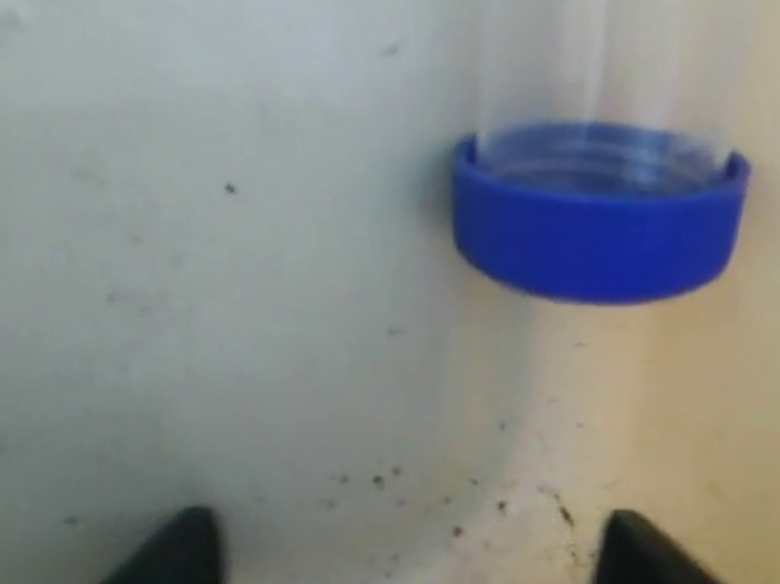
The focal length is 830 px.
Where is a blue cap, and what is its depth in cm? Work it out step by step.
Pixel: (563, 245)
Edges: (452, 215), (737, 233)
Apparent size = sqrt((737 - 452)**2 + (233 - 215)**2) = 286 px
Physical size ~ 3.3 cm
Distance from the camera = focal length * physical size / apparent size = 830 * 3.3 / 286 = 9.6 cm
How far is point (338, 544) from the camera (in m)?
0.133
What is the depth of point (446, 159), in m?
0.105
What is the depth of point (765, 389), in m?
0.109
